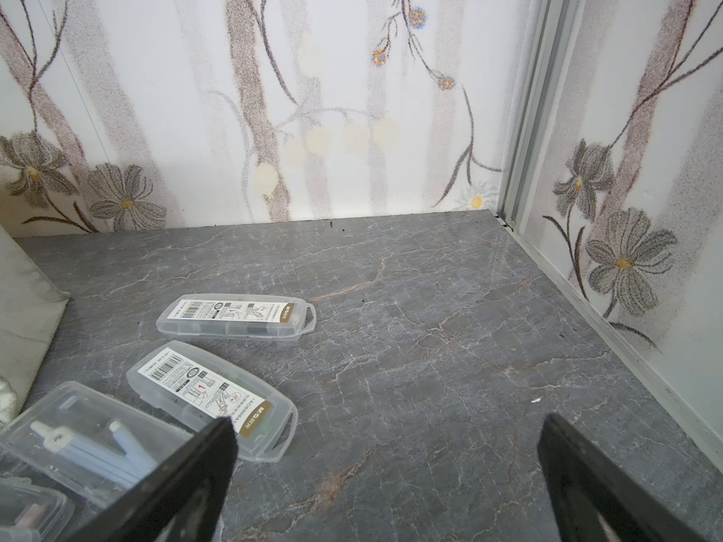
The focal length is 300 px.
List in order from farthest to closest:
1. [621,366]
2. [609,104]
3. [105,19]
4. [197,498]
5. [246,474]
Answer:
[105,19] > [609,104] > [621,366] > [246,474] > [197,498]

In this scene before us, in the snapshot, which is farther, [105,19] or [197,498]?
[105,19]

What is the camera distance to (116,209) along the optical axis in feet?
1.59

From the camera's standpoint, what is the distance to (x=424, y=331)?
11.37 inches

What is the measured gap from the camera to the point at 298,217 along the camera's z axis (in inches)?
19.95

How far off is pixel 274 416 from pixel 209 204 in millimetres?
376

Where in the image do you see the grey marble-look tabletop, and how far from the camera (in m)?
[434, 351], 0.270 m

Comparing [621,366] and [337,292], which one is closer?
[621,366]

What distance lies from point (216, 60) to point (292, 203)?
0.635 ft

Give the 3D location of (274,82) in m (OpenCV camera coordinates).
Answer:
(-0.112, -0.230, 0.403)

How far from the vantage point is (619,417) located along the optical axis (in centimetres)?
21.2

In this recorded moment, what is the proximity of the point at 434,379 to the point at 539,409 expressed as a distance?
78 millimetres

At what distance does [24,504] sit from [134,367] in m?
0.08

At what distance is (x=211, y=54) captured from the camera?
38.7 cm

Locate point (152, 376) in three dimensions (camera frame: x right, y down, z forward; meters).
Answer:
(-0.155, 0.073, 0.242)

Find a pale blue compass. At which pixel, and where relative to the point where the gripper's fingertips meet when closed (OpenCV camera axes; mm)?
(93, 454), offset (-177, 60, 114)

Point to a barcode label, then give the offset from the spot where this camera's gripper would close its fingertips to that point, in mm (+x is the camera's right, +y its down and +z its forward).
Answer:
(211, 399), offset (-112, 36, 128)

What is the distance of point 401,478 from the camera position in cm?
19.3

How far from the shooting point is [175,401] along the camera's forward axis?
22.8cm

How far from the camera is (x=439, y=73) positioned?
1.314 ft
